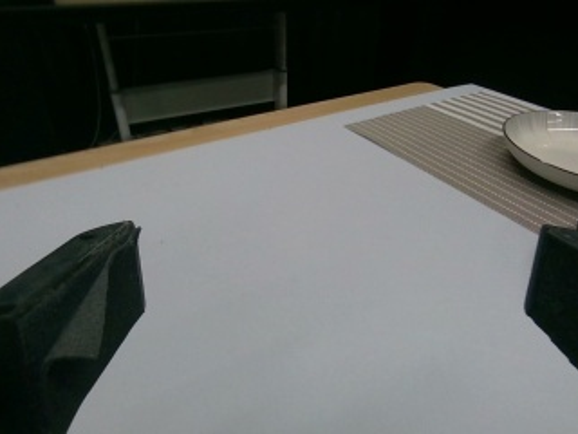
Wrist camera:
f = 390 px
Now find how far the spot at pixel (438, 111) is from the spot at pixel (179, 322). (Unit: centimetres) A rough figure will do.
46cm.
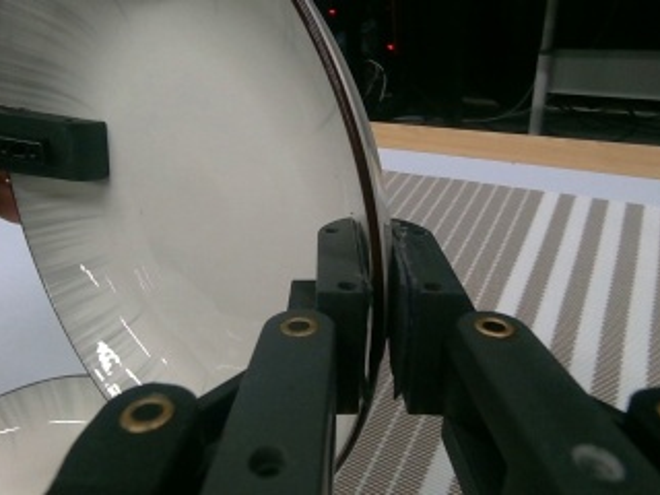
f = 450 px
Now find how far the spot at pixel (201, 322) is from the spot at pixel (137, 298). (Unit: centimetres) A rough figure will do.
4cm.
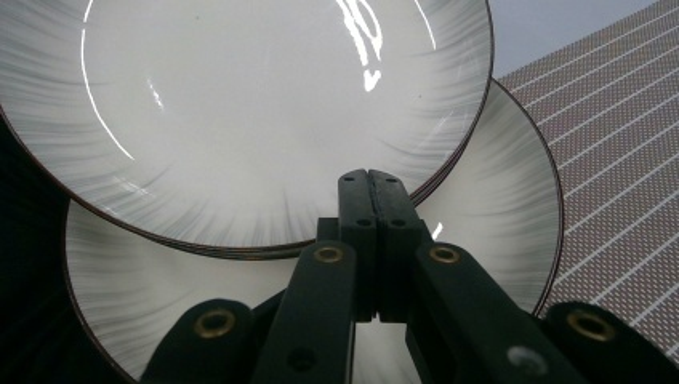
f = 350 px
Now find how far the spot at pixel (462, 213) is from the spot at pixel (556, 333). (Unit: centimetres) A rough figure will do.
9cm.
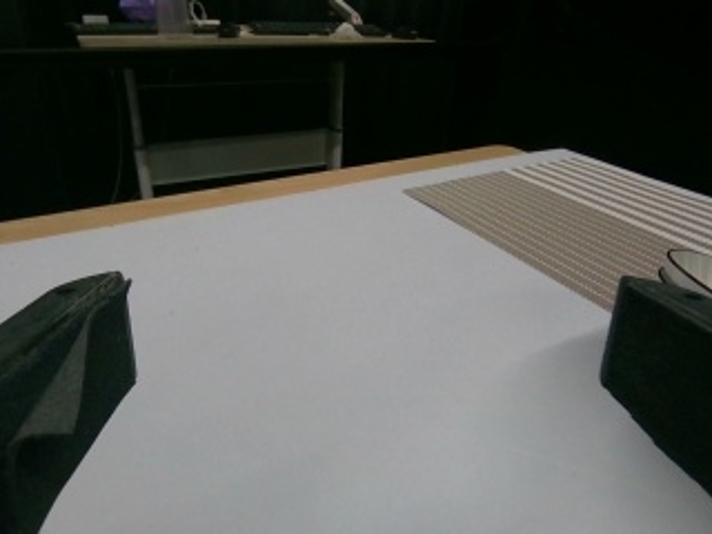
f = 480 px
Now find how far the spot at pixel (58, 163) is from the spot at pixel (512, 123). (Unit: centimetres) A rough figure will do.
134cm.
